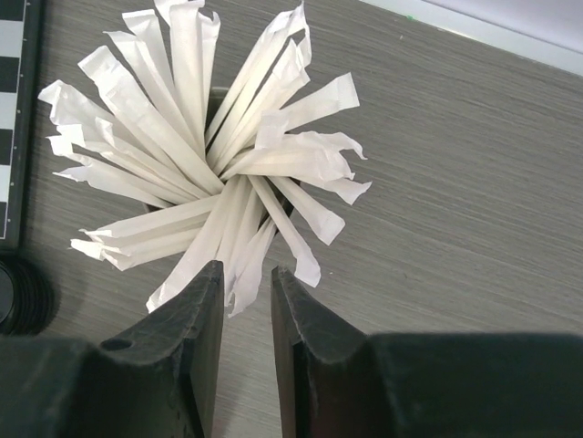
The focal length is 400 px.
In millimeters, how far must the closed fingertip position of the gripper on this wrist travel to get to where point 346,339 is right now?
75

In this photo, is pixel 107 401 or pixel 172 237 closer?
pixel 107 401

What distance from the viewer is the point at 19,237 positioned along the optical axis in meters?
0.358

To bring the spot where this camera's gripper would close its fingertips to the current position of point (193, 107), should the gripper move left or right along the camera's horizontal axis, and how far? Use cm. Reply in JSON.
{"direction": "left", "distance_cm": 3.8}

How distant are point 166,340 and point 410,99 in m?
0.389

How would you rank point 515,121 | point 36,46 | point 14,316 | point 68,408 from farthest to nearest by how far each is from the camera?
point 515,121
point 36,46
point 14,316
point 68,408

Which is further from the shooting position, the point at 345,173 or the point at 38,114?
the point at 38,114

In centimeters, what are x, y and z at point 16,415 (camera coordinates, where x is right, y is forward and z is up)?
(-2.1, 2.8, -1.5)

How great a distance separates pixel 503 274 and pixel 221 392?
0.995 ft

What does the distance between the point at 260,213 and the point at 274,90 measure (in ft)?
0.210

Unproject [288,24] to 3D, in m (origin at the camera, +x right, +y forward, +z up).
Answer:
(-0.002, 0.176, 0.086)

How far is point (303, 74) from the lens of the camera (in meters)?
0.179

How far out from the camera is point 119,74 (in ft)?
0.563

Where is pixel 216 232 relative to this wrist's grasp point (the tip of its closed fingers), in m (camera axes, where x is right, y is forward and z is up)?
(-0.021, 0.051, 0.013)

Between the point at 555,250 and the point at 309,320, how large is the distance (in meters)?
0.412

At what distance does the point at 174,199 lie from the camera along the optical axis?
224mm

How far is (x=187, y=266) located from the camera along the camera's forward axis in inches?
7.33

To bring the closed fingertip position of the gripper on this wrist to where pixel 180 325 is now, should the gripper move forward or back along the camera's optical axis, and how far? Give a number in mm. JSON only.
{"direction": "back", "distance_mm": 64}

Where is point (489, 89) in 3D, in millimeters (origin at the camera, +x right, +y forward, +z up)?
(197, 413, 129)

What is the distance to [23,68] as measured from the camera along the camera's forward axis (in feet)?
1.183

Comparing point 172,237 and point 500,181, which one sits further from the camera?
point 500,181

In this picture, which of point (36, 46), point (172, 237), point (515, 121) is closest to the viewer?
point (172, 237)

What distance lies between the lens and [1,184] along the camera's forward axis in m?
0.356

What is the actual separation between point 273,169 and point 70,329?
0.312m

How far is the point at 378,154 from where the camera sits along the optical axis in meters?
0.403

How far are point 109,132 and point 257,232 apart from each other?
8.9cm

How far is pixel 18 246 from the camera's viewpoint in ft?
1.172
